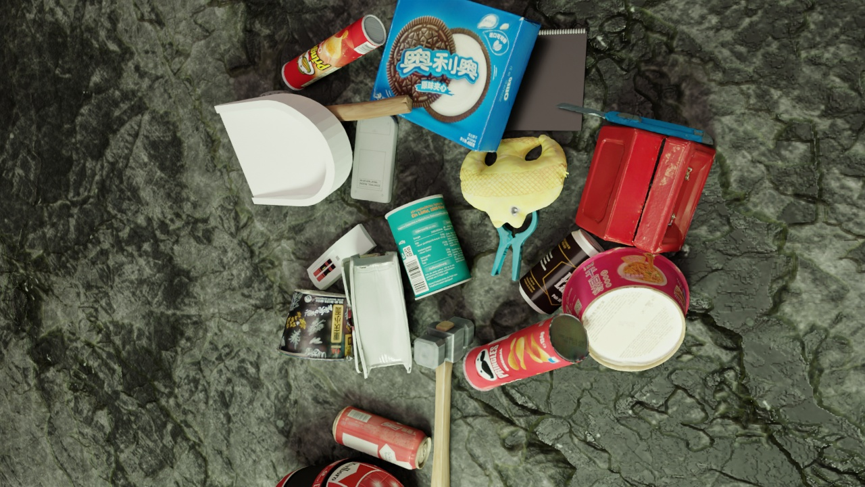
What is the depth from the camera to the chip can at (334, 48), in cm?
103.3
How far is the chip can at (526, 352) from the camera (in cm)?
90.6
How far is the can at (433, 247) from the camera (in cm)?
100.0
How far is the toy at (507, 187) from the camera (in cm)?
94.7
